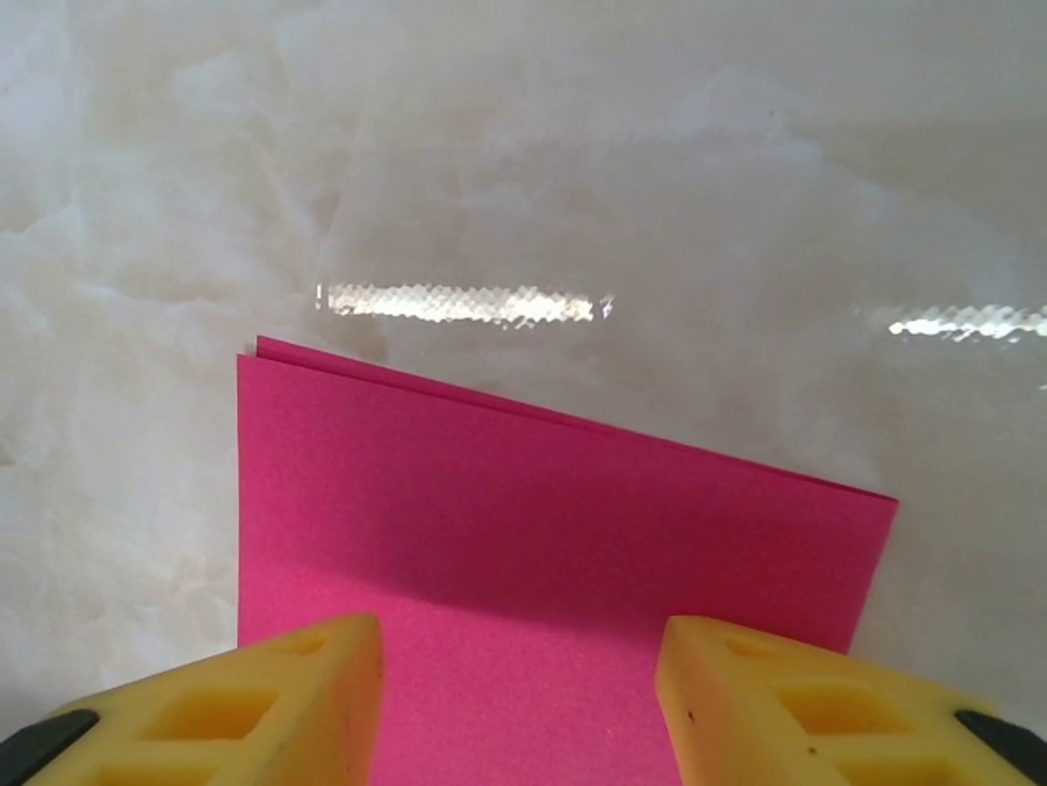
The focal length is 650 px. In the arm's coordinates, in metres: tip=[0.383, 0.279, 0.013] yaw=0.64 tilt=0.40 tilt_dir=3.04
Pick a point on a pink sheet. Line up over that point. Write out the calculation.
Pink sheet: pixel (521, 541)
Spot straight below the gripper: (536, 628)
Error right in the picture ≈ -0.002 m
Error up in the picture ≈ 0.014 m
Picture right, in the arm's axes = (cos(yaw), sin(yaw)) = (cos(0.64), sin(0.64)) = (0.802, 0.597)
Picture up, in the arm's axes = (-sin(yaw), cos(yaw)) = (-0.597, 0.802)
Move = error right · picture right + error up · picture up = -0.002 · (0.802, 0.597) + 0.014 · (-0.597, 0.802) = (-0.010, 0.010) m
New position = tip + move = (0.383, 0.279) + (-0.010, 0.010) = (0.373, 0.289) m
Length of the move = √((-0.010)² + 0.010²) = 0.014 m
Lined up to begin with (within 0.02 m)? 0.014 < 0.02, so yes
